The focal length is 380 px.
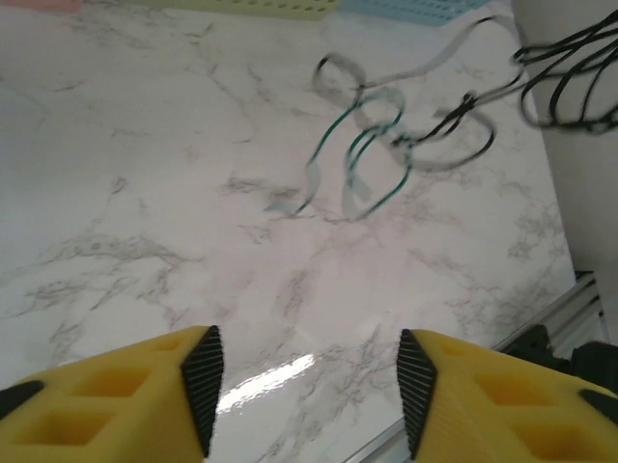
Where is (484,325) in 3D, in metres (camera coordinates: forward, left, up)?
(0.469, -0.222, -0.119)

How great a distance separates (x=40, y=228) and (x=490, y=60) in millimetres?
595

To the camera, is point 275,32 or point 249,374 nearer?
point 249,374

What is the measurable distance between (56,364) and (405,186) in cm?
34.9

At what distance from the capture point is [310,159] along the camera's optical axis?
35.1 centimetres

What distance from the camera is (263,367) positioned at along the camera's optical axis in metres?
0.302

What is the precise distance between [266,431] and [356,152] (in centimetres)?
26.7

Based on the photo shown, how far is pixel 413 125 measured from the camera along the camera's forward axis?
0.437 m

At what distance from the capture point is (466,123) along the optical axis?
19.59 inches

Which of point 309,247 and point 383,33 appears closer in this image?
point 309,247

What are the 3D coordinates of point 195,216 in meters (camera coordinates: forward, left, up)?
(0.286, 0.085, 0.011)

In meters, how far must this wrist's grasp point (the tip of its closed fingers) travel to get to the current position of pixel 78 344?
0.207

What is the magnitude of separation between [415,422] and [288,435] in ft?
0.858

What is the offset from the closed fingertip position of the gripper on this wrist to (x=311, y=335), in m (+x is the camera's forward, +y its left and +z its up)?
(0.235, -0.003, -0.062)

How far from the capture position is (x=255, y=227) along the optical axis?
0.313 meters

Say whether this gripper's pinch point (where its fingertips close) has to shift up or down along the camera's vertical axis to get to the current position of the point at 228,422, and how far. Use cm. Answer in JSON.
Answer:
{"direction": "down", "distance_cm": 11.5}

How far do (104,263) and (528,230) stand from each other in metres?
0.556

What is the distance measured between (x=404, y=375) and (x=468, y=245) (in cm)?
42.0

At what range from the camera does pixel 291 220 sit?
332 mm

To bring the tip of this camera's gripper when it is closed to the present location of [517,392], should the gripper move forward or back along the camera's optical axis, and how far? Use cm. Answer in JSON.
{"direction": "back", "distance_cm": 2.7}

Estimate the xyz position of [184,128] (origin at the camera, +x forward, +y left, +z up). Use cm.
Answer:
(28.9, 9.4, 7.9)

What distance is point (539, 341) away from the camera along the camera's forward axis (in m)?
0.519

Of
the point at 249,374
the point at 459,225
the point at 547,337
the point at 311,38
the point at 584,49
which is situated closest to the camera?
the point at 249,374

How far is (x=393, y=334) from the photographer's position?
0.383 m

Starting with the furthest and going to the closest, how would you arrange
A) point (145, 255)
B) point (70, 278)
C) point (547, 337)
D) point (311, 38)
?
point (547, 337) → point (311, 38) → point (145, 255) → point (70, 278)

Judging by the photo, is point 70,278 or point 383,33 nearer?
point 70,278

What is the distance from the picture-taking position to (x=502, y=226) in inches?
20.35
